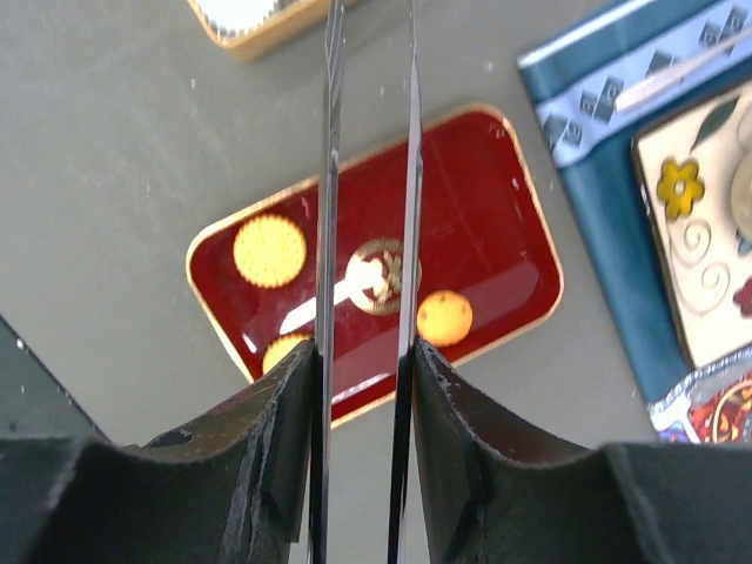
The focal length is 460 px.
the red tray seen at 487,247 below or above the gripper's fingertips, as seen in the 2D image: above
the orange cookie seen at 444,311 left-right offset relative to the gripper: right 5.6 centimetres
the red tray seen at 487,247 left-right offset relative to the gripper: right 8.8 centimetres
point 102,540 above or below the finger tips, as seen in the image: below
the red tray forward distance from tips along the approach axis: 16.5 centimetres
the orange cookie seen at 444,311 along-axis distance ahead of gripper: 12.7 centimetres
